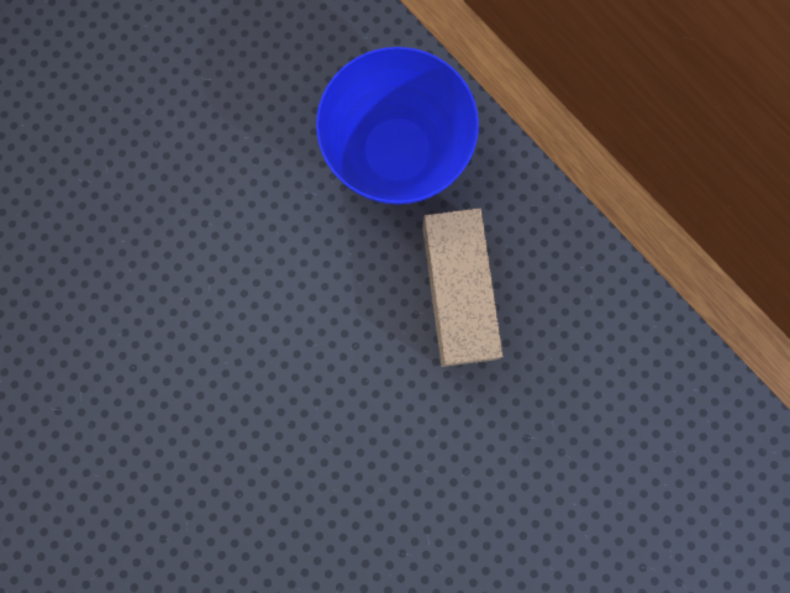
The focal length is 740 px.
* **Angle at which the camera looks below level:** 82 degrees
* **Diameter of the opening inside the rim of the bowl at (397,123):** 16 centimeters
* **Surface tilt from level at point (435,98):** 56 degrees
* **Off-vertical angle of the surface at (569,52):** 0 degrees
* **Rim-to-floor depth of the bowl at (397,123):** 8 centimeters
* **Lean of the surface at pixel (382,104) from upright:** 41 degrees
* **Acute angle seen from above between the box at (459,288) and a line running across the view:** 83 degrees
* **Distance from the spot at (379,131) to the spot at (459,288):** 21 centimeters
